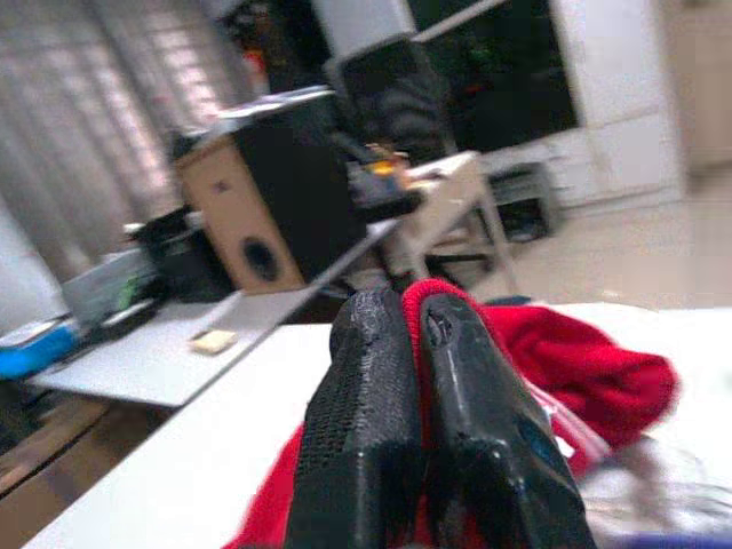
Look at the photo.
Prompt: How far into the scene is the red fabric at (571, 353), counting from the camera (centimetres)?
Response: It's roughly 24.1 cm from the lens.

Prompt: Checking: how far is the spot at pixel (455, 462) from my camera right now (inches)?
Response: About 2.3 in from the camera.

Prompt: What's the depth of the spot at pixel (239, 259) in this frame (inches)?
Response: Close to 39.9 in.

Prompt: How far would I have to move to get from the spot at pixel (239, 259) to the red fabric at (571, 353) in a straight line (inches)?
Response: 34.1 in or so.

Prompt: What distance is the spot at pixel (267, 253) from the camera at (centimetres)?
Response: 95.4 cm from the camera.

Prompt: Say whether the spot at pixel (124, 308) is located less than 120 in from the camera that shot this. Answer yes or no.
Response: Yes

